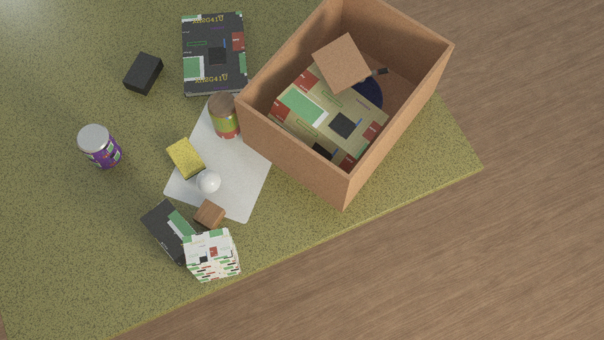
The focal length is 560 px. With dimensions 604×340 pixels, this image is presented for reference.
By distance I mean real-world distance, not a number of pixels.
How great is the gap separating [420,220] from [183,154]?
120.0cm

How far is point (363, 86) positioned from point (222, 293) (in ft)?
3.583

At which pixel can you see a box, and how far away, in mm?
[168, 229], 1236 mm

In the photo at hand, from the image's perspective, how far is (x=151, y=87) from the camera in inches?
56.54

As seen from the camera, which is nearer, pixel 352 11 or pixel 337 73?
pixel 337 73

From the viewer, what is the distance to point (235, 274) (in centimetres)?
126.0

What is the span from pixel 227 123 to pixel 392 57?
17.70 inches

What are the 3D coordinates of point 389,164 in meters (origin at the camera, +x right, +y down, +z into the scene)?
(0.212, -0.012, 1.365)

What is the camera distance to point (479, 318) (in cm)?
210.6

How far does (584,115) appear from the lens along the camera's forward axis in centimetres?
241.6

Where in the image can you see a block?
(209, 215)

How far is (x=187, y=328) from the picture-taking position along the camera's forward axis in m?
2.087

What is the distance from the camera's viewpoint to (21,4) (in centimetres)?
153.1

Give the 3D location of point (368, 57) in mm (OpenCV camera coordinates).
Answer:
(174, -296, 1471)

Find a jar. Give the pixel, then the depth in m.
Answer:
(224,115), 1.269 m

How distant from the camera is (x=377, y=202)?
1329 mm

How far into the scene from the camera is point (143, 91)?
140.7 cm

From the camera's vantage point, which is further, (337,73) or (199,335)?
(199,335)

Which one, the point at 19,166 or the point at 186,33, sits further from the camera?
the point at 186,33

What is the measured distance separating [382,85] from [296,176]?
34.1 cm
